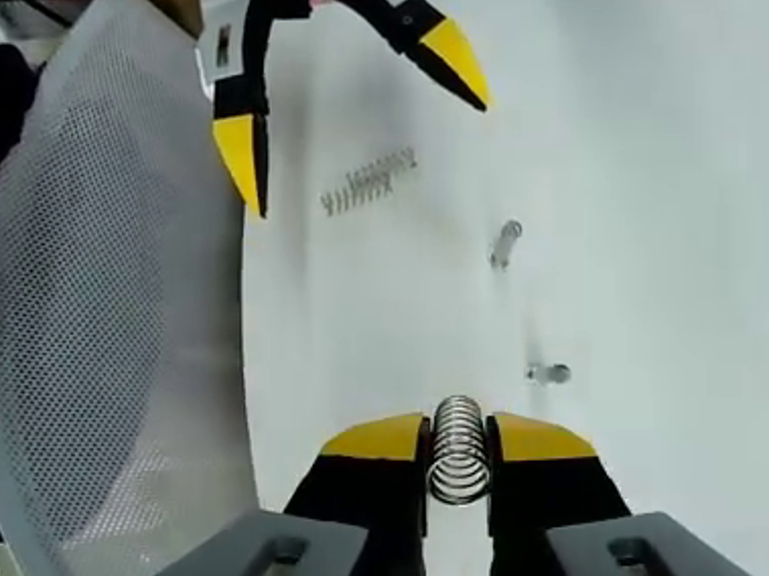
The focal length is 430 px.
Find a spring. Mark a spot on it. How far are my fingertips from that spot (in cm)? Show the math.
Where the fingertips would meet: at (455, 423), depth ≈ 12.5 cm
Spring: at (370, 181), depth ≈ 31.7 cm
Ahead = object depth − fingertip depth = 31.7 − 12.5 = 19.2 cm
Right of the fingertips ≈ -5.8 cm
Down from the fingertips ≈ -9.6 cm
Total distance = √(ahead² + right² + down²) = √(19.2² + (-5.8)² + (-9.6)²) = 22.2 cm
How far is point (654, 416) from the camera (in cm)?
25.6
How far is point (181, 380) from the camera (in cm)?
25.2
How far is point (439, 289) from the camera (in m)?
0.29
